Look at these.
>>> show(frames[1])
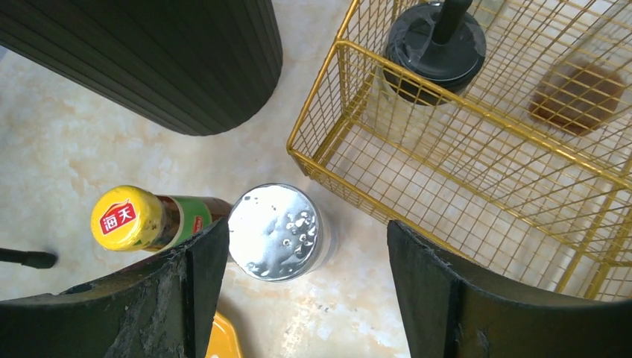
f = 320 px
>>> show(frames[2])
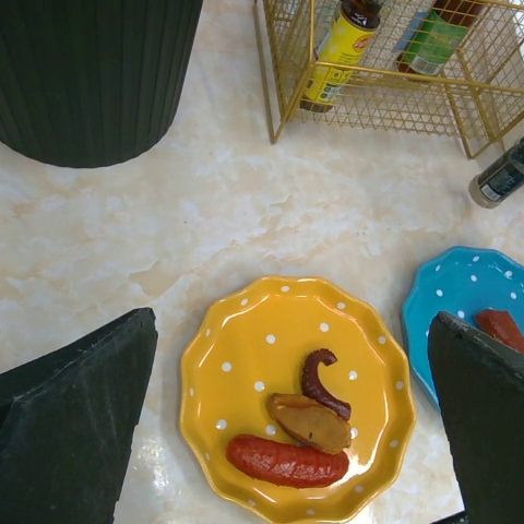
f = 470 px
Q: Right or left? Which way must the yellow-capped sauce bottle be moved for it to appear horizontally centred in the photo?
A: Left
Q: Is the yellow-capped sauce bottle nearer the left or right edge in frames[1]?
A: Left
